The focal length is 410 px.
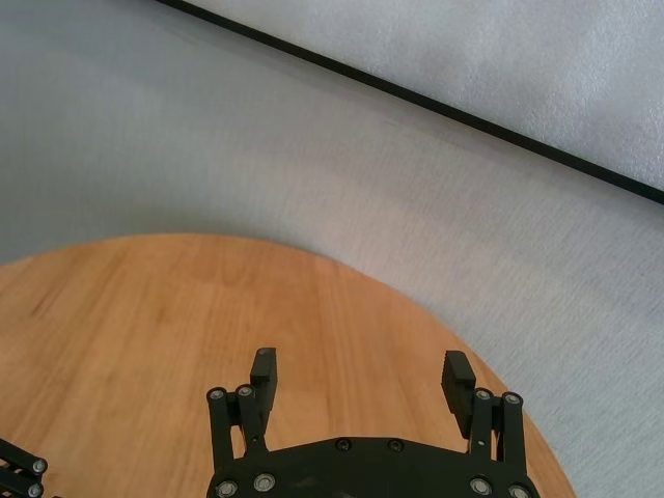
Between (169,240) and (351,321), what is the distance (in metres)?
0.25

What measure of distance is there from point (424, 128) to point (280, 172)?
20.6 cm

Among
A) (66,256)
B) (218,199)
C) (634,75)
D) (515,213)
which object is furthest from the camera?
(218,199)

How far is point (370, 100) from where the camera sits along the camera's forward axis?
1.586 feet

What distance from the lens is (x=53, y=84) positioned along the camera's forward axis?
0.67m

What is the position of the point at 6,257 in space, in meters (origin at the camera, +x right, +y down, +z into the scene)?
(-0.741, 0.015, 0.922)

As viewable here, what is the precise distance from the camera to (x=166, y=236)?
1.688ft

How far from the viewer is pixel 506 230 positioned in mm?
482

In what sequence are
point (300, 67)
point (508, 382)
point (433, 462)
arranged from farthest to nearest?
1. point (508, 382)
2. point (300, 67)
3. point (433, 462)

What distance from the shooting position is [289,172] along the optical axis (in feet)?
1.85

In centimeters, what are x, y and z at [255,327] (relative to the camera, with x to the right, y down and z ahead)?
(-8.0, 8.0, 42.9)

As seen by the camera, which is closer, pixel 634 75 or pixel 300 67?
pixel 634 75

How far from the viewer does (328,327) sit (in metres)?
0.46

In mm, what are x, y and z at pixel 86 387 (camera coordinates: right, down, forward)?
(-192, 107, 318)

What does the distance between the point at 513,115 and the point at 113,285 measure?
44.2cm

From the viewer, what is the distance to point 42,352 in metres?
0.33

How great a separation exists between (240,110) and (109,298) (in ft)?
0.98

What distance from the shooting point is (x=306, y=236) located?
0.59 meters

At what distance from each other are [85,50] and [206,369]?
1.797ft

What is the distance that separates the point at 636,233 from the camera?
43.1cm

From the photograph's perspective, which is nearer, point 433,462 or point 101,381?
point 433,462

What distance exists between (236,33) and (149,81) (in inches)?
6.56

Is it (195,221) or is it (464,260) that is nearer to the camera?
(464,260)
